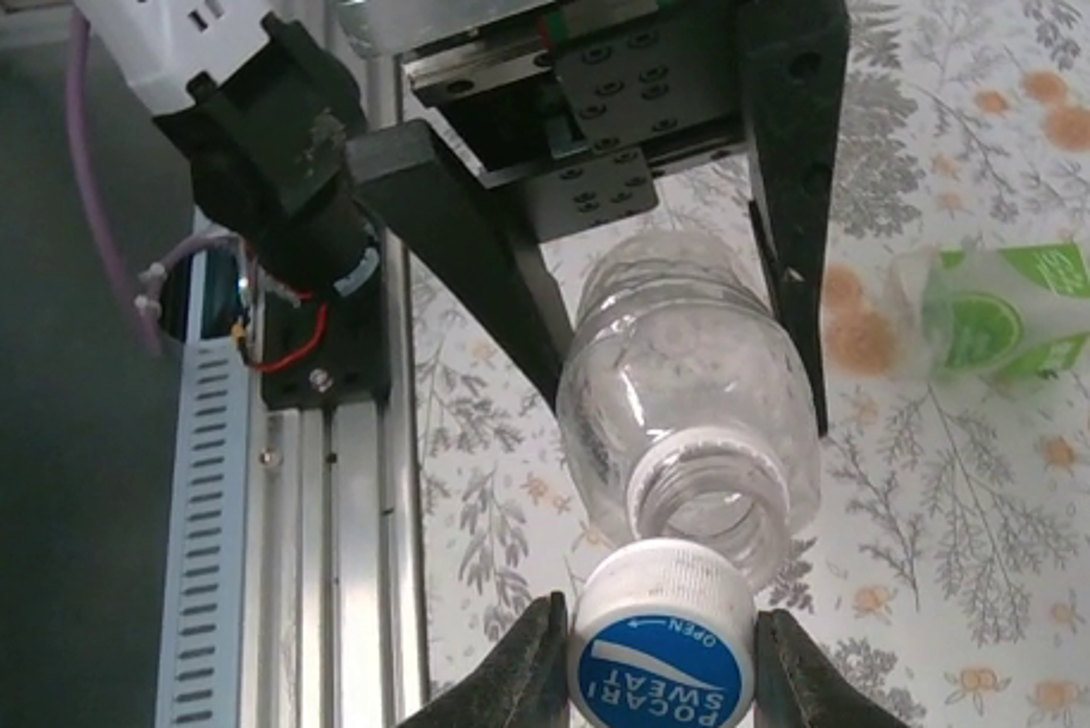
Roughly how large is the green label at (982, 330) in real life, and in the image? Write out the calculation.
Physical size ≈ 3.8 cm
Opposite edges: (982, 294), (982, 366)
Size in pixels = 366 - 294 = 72 px
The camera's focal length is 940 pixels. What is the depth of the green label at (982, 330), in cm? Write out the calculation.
Depth = focal length * physical size / size in pixels = 940 * 3.8 / 72 = 49.6 cm
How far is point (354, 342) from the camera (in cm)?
53.1
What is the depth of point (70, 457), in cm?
52.0
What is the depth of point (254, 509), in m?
0.499
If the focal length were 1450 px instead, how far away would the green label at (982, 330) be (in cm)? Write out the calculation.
Depth = focal length * physical size / size in pixels = 1450 * 3.8 / 72 = 76.5 cm
